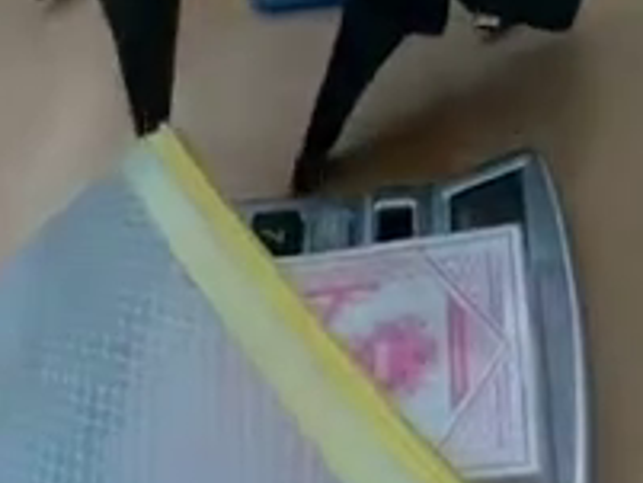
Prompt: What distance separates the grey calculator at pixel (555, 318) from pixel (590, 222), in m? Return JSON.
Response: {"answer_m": 0.042}

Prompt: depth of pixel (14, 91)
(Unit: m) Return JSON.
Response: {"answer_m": 0.465}

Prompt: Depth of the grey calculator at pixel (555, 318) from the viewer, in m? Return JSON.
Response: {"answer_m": 0.270}

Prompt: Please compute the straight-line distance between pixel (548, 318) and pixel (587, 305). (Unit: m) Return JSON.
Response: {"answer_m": 0.018}

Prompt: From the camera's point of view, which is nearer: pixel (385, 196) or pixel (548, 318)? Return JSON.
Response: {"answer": "pixel (548, 318)"}

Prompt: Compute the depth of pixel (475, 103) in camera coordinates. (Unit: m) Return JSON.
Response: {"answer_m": 0.347}

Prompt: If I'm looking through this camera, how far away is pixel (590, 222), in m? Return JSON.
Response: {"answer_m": 0.298}

